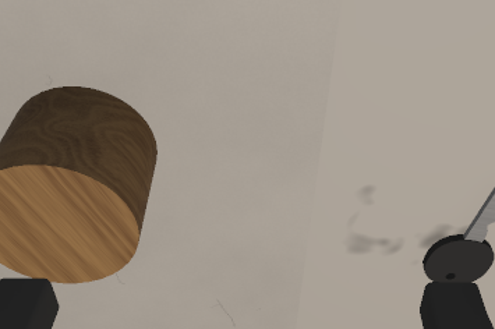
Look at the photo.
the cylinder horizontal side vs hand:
left
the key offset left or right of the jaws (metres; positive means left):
-0.081
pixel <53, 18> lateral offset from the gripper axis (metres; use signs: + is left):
0.058
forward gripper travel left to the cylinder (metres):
0.050
